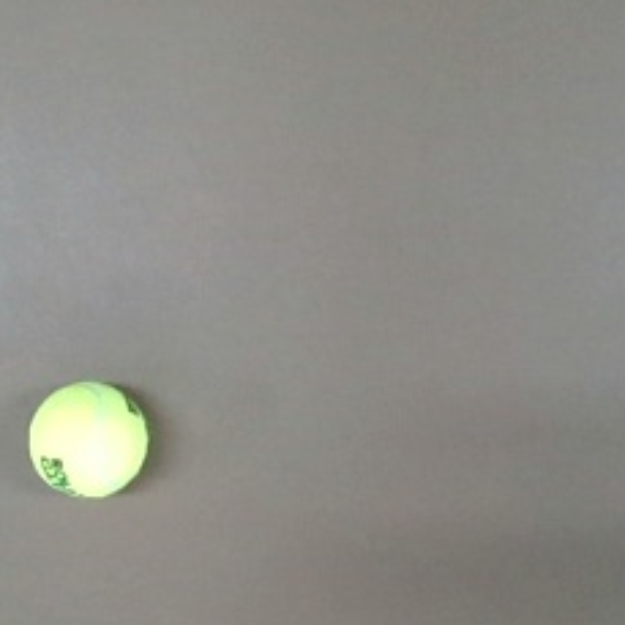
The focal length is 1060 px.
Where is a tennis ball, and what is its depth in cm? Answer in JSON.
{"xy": [85, 432], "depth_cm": 59.2}
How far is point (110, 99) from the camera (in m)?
0.636
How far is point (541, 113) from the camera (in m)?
0.631
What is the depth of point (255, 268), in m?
0.642
